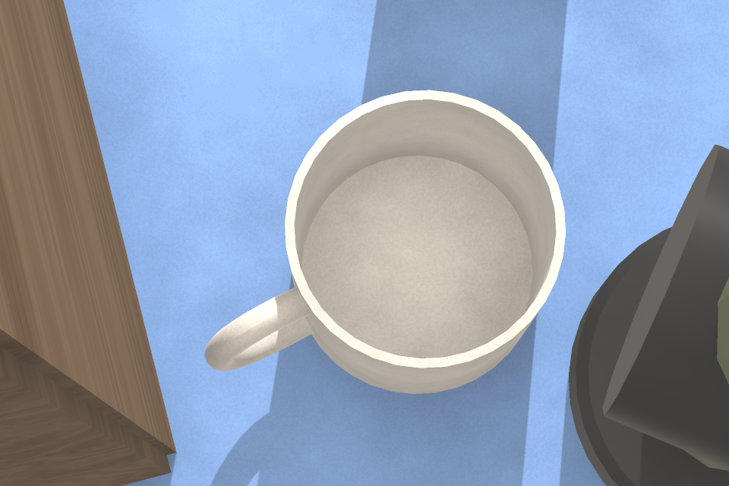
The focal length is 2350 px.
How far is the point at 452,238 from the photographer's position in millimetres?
839

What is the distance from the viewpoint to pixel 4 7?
600mm

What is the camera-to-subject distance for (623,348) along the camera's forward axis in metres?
0.715

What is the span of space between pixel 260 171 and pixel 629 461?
0.169 metres

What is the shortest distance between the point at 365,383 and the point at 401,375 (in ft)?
0.230

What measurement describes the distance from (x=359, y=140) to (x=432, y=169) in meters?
0.064

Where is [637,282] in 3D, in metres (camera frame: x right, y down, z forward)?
(0.094, 0.013, 0.805)

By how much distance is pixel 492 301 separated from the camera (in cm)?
83.5

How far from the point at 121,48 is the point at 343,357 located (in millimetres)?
150

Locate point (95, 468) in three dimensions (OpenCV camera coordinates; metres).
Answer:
(-0.083, 0.069, 0.720)

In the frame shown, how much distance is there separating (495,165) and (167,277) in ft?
0.414

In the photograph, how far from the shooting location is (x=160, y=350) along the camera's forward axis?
2.745 feet

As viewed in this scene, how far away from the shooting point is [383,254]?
838 millimetres

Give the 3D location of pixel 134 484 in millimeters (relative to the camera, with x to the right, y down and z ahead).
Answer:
(-82, 85, 830)

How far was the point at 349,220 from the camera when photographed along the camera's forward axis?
0.839 metres

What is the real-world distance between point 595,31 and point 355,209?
11.0 cm

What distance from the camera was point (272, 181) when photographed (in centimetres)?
84.5

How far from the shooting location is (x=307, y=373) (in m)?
0.836

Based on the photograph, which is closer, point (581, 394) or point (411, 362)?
point (411, 362)

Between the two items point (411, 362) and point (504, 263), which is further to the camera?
point (504, 263)
